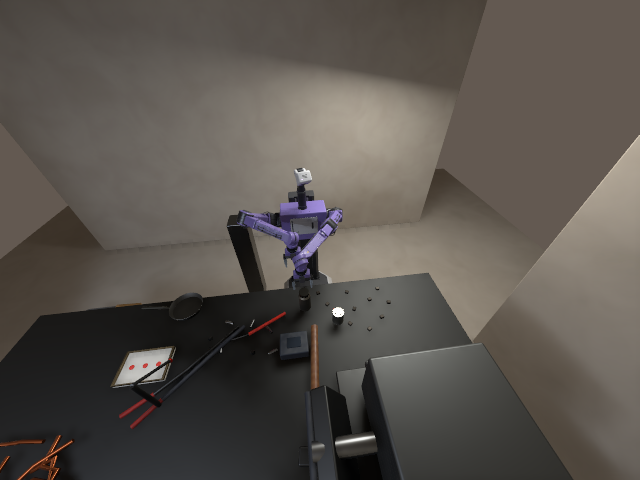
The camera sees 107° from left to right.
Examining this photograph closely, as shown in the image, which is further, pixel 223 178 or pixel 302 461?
pixel 223 178

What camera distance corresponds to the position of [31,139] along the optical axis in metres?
2.29

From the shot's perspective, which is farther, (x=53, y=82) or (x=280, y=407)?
(x=53, y=82)

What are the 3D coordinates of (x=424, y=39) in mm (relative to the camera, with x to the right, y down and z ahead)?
(947, -1818, 2169)

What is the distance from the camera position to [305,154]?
8.885ft

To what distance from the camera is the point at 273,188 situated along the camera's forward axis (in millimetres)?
2928

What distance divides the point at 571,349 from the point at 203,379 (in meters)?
2.05

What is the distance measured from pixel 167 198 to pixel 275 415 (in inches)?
105.73

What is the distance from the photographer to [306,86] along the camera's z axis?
2.29 meters

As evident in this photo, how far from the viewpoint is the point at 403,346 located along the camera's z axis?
1.39 meters

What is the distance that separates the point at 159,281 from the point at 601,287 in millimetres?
3647

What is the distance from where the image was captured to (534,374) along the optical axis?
5.250ft

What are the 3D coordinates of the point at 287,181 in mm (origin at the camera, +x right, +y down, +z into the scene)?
(-393, -707, 2892)

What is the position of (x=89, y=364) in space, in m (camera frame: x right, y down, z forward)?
(-1.292, 0.698, 1.341)

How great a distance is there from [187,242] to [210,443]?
2.73m

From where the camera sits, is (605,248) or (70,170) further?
(70,170)

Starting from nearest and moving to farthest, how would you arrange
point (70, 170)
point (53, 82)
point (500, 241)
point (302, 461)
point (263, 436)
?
point (302, 461) < point (263, 436) < point (53, 82) < point (70, 170) < point (500, 241)

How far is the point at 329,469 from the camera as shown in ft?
2.74

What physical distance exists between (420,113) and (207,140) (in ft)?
7.47

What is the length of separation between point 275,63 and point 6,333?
3.63 m

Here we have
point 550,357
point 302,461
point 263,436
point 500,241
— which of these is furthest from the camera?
point 500,241

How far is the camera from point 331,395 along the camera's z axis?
103.2cm

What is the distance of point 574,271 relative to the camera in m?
1.31
